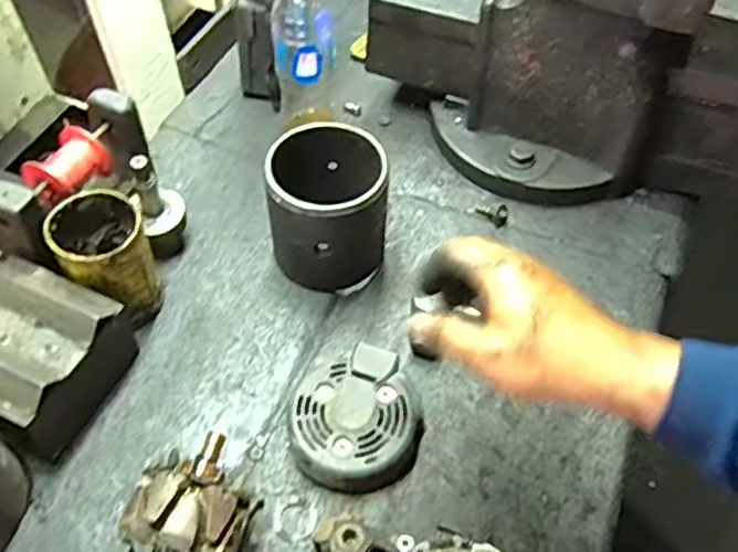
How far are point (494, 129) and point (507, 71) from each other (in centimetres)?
7.7

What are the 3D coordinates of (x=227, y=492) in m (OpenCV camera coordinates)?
(-0.100, 0.152, 0.495)

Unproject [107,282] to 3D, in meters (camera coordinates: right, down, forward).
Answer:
(-0.219, 0.005, 0.592)

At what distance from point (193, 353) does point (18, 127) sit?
715 mm

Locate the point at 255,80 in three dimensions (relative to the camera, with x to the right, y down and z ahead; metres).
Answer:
(-0.133, -0.231, 0.832)

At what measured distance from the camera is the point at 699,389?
1.263ft

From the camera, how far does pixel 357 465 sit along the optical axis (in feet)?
1.838

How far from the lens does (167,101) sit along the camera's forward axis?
1.007 metres

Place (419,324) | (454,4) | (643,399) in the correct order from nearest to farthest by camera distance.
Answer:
1. (643,399)
2. (419,324)
3. (454,4)

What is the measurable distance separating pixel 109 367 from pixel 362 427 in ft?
0.725

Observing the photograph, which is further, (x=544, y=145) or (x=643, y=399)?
(x=544, y=145)

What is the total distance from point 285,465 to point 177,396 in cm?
11.6

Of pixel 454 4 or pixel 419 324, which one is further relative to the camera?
pixel 454 4

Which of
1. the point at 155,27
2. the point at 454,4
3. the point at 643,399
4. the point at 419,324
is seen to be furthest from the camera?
the point at 155,27

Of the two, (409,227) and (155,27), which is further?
(155,27)

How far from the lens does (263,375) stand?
63.1 centimetres

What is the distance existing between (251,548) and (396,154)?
44.6 centimetres

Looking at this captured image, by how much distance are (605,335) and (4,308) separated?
464 mm

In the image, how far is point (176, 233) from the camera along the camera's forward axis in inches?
27.45

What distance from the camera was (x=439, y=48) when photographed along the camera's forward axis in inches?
29.03

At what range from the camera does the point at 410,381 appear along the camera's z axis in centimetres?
62.6

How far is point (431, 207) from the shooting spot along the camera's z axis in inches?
29.73

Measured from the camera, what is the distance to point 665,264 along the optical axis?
2.292ft
